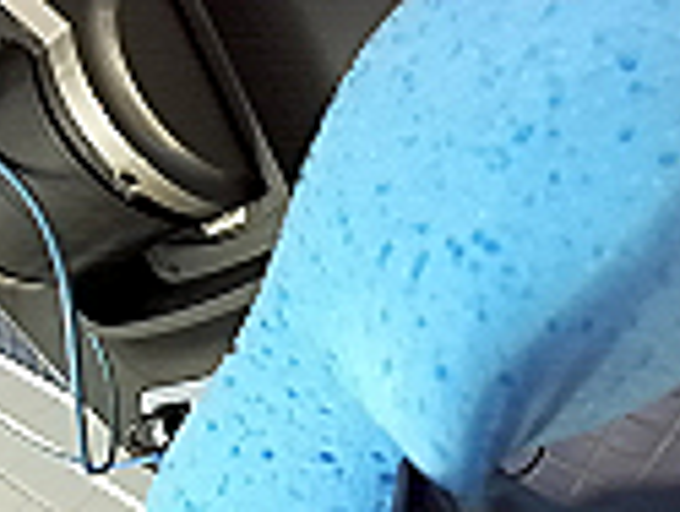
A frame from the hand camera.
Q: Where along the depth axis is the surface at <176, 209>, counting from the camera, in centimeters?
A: It's about 21.8 cm away.
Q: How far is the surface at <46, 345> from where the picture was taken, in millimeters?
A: Somewhere near 403 mm.
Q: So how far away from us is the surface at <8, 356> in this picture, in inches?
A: It's roughly 41.0 in from the lens.
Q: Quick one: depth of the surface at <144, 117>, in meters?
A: Roughly 0.194 m.
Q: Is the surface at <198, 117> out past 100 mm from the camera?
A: Yes.
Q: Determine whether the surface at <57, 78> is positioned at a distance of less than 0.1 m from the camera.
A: No.
